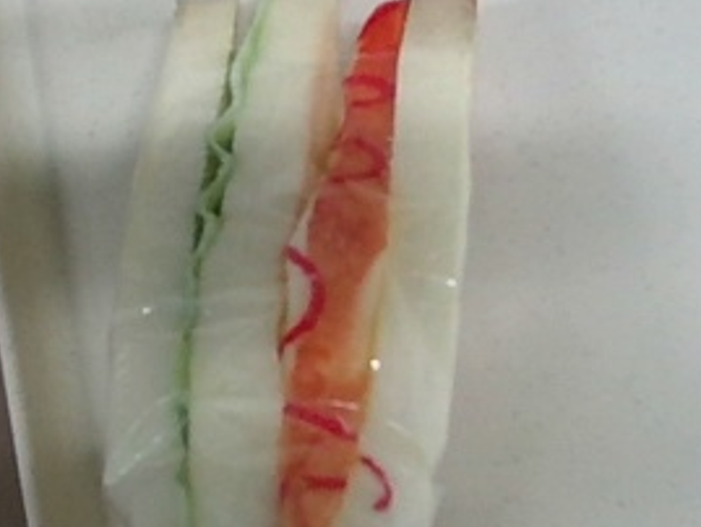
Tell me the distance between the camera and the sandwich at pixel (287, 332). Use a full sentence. The sandwich at pixel (287, 332) lies at roughly 0.142 metres from the camera.
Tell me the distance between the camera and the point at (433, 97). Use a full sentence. The point at (433, 97) lies at roughly 0.170 metres from the camera.
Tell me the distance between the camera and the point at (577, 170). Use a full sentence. The point at (577, 170) lies at roughly 0.191 metres from the camera.
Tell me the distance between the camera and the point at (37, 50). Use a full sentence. The point at (37, 50) lies at roughly 0.193 metres from the camera.
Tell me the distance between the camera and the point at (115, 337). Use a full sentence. The point at (115, 337) lies at roughly 0.148 metres from the camera.
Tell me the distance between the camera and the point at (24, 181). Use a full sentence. The point at (24, 181) lies at roughly 0.198 metres from the camera.
